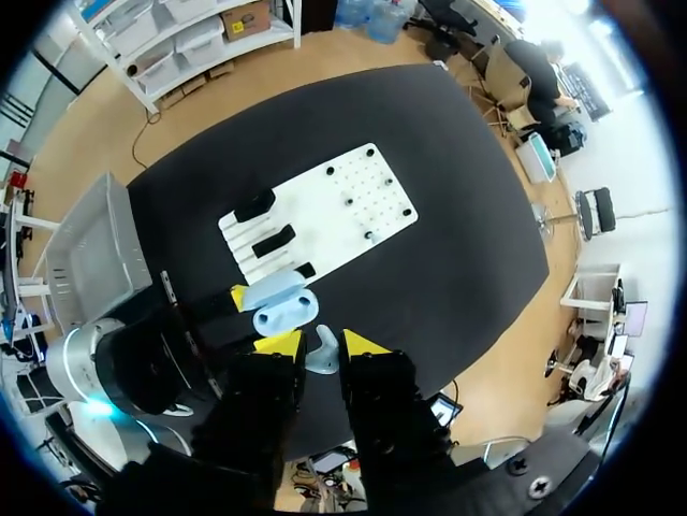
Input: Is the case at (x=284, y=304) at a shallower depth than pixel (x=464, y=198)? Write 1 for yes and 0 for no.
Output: 1
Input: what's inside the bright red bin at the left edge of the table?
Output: the bin is actually grey, and it looks empty
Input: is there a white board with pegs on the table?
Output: yes, there's a white board with pegs on it.
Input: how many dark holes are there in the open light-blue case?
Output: there are two dark holes in it.
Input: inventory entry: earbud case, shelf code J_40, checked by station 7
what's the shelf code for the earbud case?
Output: the shelf code is J_40.
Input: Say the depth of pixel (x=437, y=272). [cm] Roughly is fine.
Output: 37 cm
